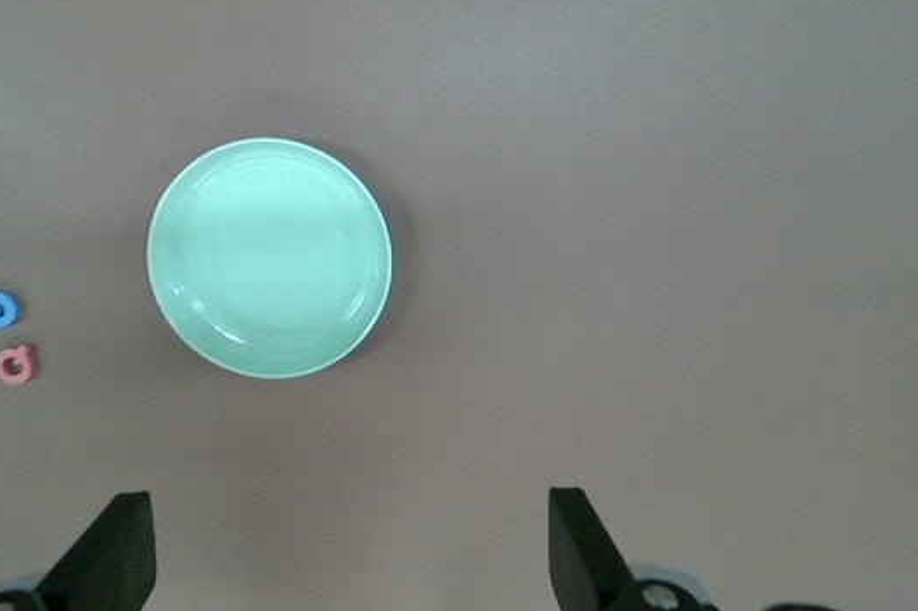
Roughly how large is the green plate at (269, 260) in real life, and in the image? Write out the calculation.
Actual span ~ 19.8 cm
Opposite edges: (148, 258), (392, 258)
Span in pixels = 392 - 148 = 244 px
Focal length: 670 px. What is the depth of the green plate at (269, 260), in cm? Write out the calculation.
Distance from the camera = focal length * actual span / span in pixels = 670 * 19.8 / 244 = 54.4 cm
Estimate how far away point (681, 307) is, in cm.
56.5
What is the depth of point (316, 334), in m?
0.57
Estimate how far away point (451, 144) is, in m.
0.55
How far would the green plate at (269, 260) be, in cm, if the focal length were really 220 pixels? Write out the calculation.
Distance from the camera = focal length * actual span / span in pixels = 220 * 19.8 / 244 = 17.9 cm
